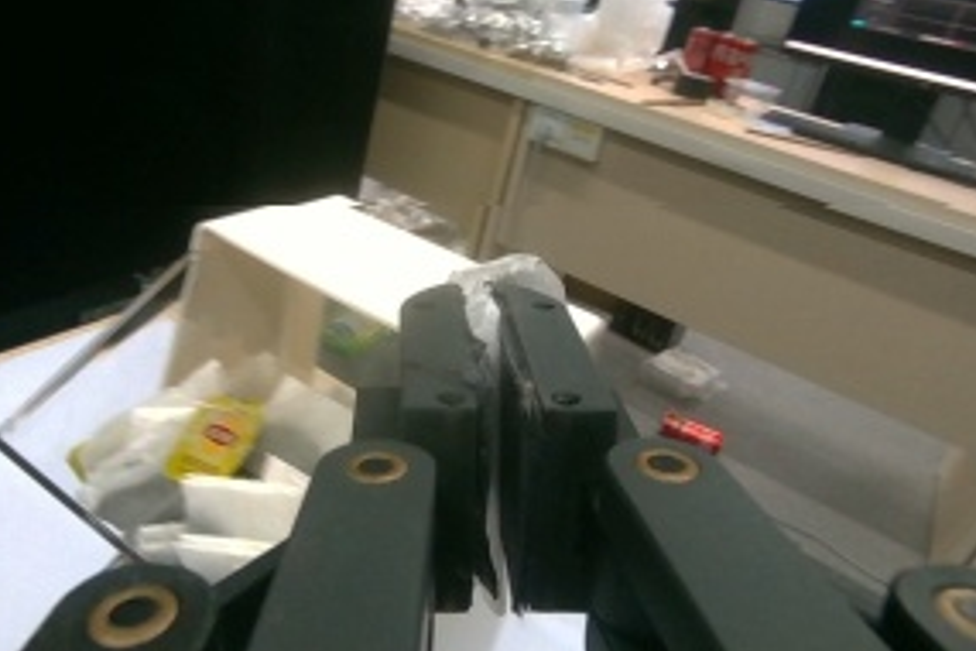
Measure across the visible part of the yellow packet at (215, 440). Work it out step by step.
True size: about 2.3 cm
Edge pixels: (185, 425), (246, 456)
Size in the image = sqrt((246 - 185)^2 + (456 - 425)^2) = 68 px
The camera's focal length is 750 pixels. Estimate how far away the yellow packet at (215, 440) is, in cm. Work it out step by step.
Depth = focal length * true size / size in the image = 750 * 2.3 / 68 = 25.4 cm
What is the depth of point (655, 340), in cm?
211.5
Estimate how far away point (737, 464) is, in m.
1.739
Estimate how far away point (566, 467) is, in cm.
7.8
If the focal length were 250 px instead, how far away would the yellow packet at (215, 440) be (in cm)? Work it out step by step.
Depth = focal length * true size / size in the image = 250 * 2.3 / 68 = 8.5 cm
